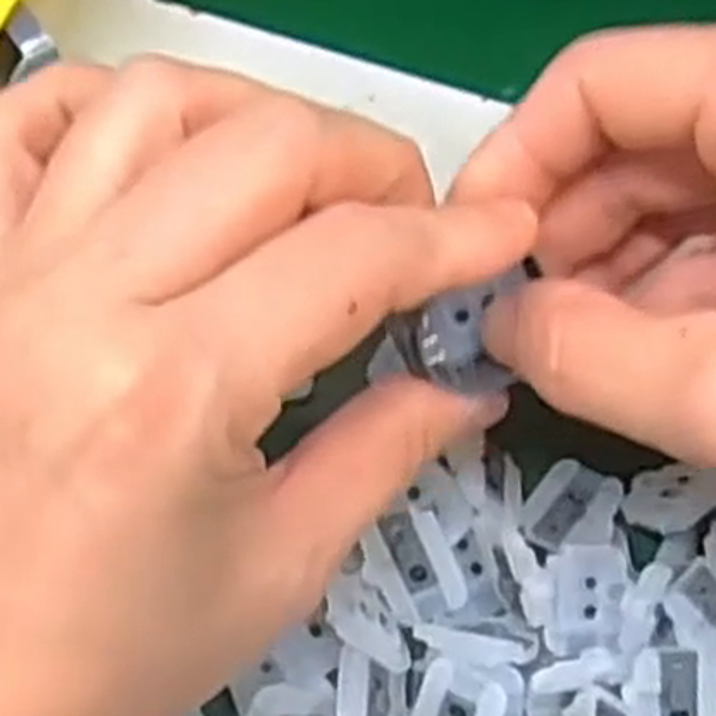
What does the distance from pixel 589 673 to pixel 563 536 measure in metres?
0.027

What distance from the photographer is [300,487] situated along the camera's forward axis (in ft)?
0.656

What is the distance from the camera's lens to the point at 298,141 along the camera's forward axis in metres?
0.181

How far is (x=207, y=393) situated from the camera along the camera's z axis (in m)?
0.168

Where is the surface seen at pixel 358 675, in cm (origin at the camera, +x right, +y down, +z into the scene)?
(0.0, 5.9, 23.6)

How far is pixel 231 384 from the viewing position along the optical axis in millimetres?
170

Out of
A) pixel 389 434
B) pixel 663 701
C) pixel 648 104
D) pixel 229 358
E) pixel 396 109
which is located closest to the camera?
pixel 229 358

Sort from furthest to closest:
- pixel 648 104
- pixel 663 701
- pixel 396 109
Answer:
1. pixel 396 109
2. pixel 663 701
3. pixel 648 104

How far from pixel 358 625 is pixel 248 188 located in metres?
0.095

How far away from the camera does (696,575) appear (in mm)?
241

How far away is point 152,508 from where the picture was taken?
172 mm

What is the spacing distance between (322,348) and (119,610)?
47mm

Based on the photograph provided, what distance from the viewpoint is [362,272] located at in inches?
7.13

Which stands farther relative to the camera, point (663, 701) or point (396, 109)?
point (396, 109)

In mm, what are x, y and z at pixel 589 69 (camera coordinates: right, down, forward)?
(36, -46, 198)

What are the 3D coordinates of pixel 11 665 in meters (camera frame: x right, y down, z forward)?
(-0.050, 0.044, 0.179)

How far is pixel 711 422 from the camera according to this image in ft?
0.576

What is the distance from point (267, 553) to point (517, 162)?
77 millimetres

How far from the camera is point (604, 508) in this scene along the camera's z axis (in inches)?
10.07

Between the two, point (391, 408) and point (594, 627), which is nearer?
point (391, 408)

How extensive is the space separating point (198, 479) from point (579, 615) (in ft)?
0.331

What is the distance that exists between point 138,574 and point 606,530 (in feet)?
0.361

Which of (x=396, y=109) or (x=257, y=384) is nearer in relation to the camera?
(x=257, y=384)
